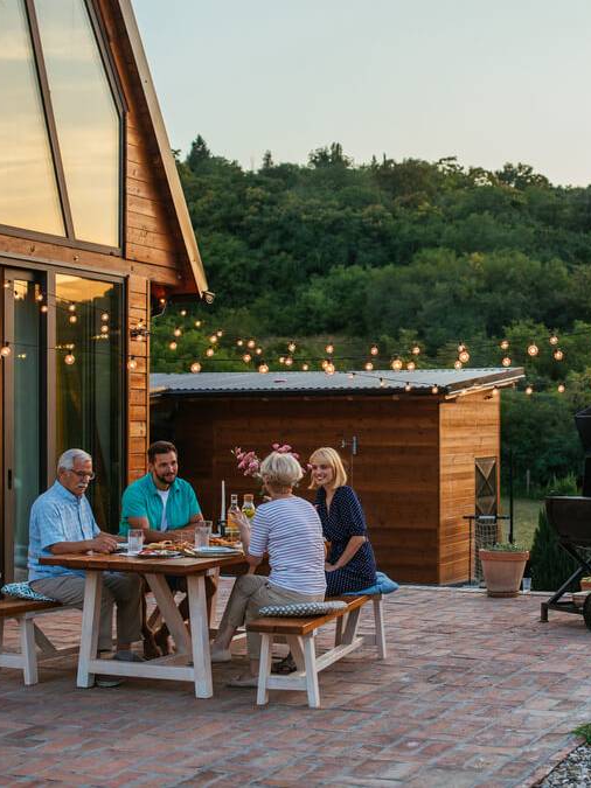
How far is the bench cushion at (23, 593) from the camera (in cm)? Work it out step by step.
Opposite edges: (0, 591), (53, 599)
Physical size ≈ 30.1 cm
Size in the image = √((53 − 0)² + (599 − 591)²) = 54 px
Focal length ≈ 1140 px
Depth = focal length × physical size / size in the image = 1140 × 30.1 / 54 = 635.4 cm
